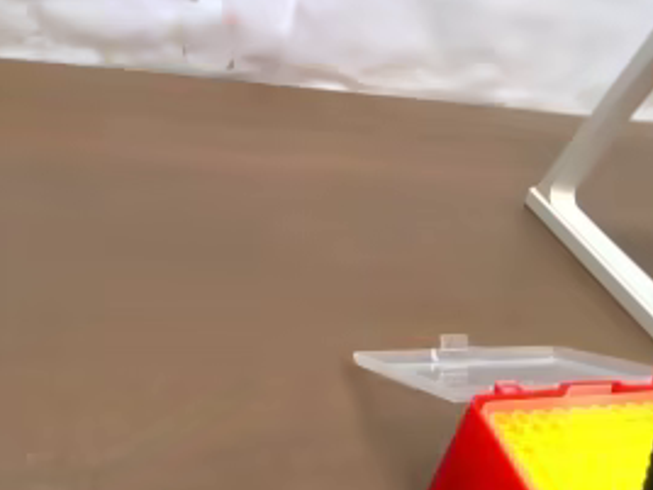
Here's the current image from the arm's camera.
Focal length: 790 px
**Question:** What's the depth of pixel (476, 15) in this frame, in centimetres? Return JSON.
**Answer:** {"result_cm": 69.5}

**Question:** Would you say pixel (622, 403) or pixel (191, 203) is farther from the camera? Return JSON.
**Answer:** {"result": "pixel (191, 203)"}

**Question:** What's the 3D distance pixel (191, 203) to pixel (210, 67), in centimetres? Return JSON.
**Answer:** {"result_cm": 20.2}

